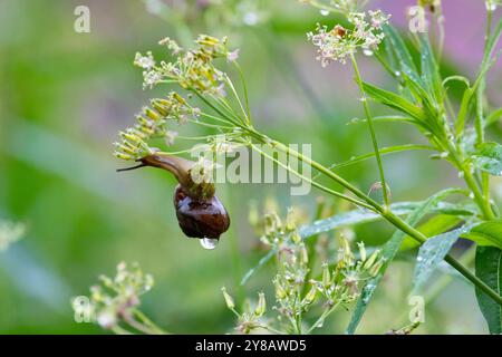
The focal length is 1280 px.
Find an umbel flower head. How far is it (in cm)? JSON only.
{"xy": [349, 37], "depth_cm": 31.4}
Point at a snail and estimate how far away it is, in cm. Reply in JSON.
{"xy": [192, 200], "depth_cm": 32.1}
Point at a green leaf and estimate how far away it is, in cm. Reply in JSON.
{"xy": [361, 219], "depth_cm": 37.0}
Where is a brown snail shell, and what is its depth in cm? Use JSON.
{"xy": [200, 215], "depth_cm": 31.9}
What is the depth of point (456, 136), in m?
0.35
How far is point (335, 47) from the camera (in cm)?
31.3
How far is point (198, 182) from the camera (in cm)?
31.9
